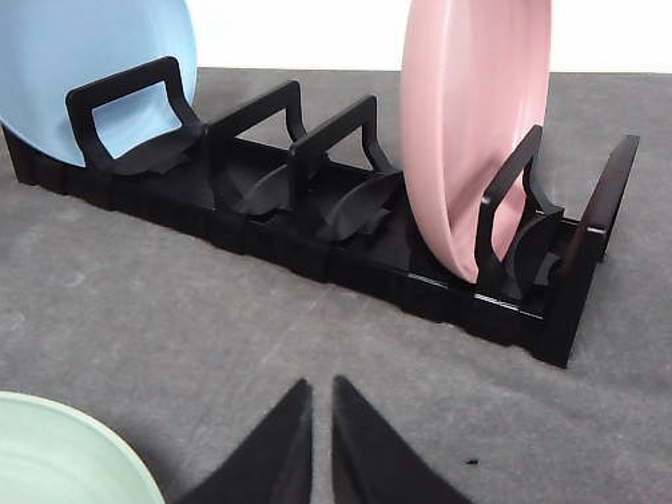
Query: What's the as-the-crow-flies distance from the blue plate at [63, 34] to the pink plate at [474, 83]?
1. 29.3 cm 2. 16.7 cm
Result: 1. 29.3 cm
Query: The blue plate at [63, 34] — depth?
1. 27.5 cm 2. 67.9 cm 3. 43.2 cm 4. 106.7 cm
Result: 3. 43.2 cm
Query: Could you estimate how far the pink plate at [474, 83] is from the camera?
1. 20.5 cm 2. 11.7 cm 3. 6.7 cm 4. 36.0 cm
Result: 4. 36.0 cm
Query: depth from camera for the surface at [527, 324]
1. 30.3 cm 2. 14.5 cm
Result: 1. 30.3 cm
